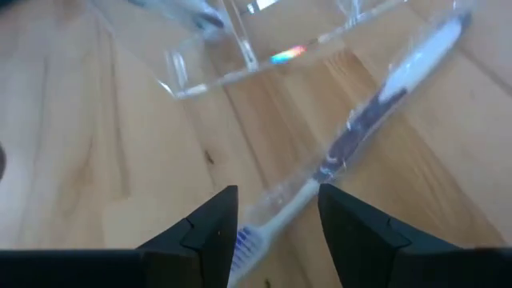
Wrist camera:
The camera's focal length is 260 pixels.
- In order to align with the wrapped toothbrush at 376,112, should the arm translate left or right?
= right
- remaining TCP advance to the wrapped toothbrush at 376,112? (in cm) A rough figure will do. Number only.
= 3
